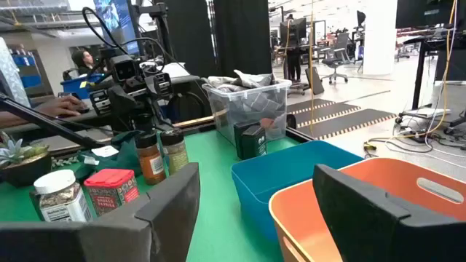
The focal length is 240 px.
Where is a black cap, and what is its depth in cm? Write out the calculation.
Pixel: (172, 137)
Edge pixels: (161, 139), (183, 134)
Size in pixels = sqrt((183 - 161)^2 + (139 - 134)^2) = 23 px
Real size: about 4.5 cm
Distance from the camera = focal length * real size / size in pixels = 240 * 4.5 / 23 = 47.0 cm
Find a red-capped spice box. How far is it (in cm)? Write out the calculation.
Pixel: (112, 185)
Edge pixels: (91, 196), (134, 178)
Size in pixels = sqrt((134 - 91)^2 + (196 - 178)^2) = 47 px
Real size: about 7.0 cm
Distance from the camera = focal length * real size / size in pixels = 240 * 7.0 / 47 = 35.7 cm
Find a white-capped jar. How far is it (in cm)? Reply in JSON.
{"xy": [63, 207], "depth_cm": 32.0}
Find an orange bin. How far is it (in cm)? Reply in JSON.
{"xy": [427, 188], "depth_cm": 28.6}
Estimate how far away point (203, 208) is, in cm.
40.2
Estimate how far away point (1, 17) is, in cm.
381.2
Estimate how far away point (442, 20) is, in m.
2.236
